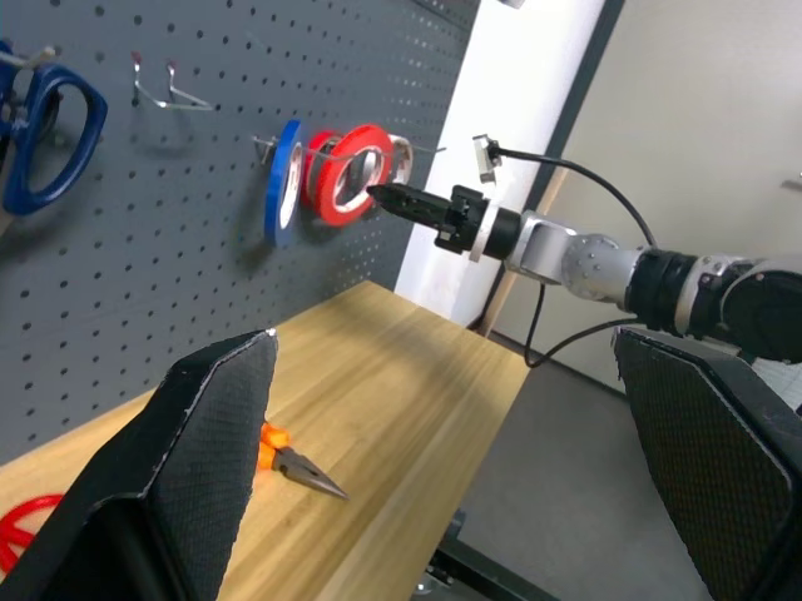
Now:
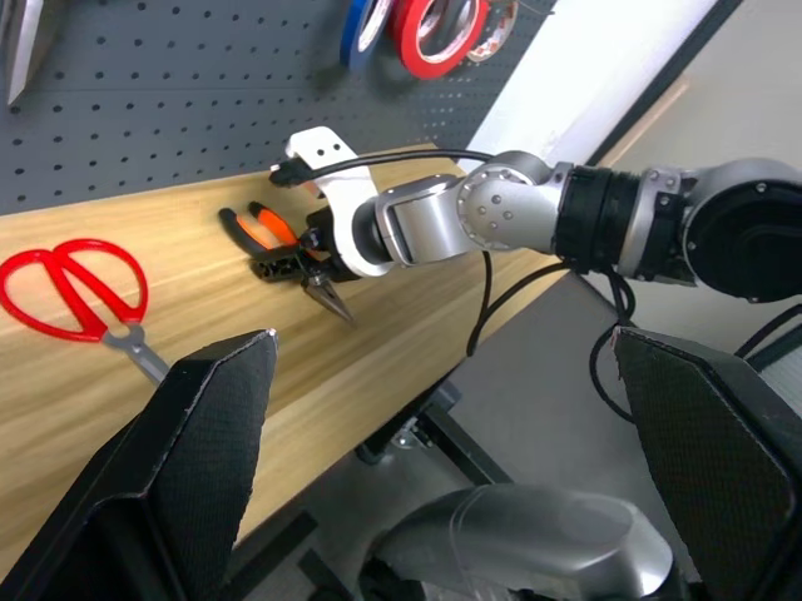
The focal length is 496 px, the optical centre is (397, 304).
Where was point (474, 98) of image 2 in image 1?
[394, 229]
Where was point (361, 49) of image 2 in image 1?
[283, 224]
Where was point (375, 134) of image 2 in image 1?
[312, 289]
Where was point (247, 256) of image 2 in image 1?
hidden
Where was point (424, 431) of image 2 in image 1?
[440, 567]
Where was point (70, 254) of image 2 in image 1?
[16, 523]
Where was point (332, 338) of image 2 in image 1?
[327, 520]
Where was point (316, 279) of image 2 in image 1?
[293, 459]
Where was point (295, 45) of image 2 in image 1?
[219, 238]
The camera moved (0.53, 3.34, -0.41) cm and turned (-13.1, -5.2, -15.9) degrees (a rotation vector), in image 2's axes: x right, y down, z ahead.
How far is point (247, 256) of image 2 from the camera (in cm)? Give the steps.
In image 1: hidden, so can't triangulate
Depth by eye ~ 44.1 cm
